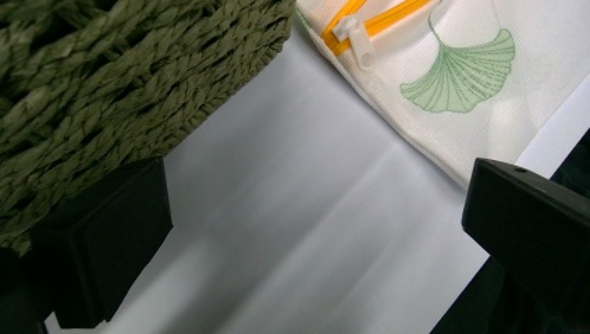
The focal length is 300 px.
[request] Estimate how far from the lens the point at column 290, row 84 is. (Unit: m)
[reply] 0.128 meters
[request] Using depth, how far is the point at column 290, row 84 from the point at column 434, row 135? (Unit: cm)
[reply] 6.6 centimeters
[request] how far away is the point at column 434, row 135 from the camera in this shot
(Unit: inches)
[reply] 5.2 inches
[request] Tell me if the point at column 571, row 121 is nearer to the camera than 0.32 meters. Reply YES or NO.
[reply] YES
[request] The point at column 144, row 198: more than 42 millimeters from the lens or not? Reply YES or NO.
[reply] YES
